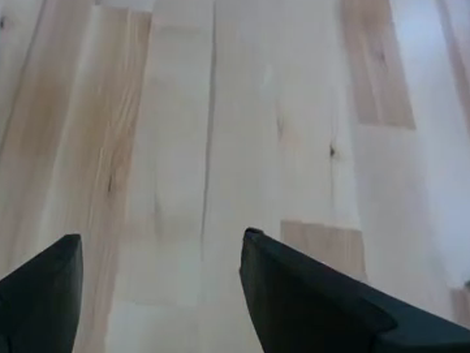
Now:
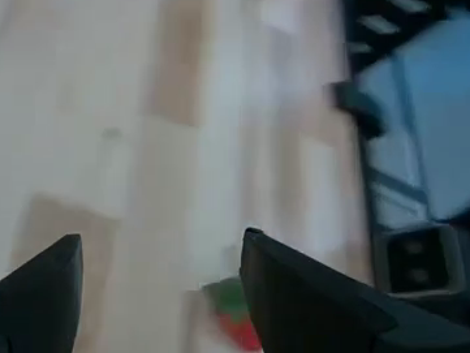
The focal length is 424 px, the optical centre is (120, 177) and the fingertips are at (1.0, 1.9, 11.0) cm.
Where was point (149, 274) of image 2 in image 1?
[405, 277]
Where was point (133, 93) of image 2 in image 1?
[338, 109]
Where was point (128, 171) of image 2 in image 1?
[355, 184]
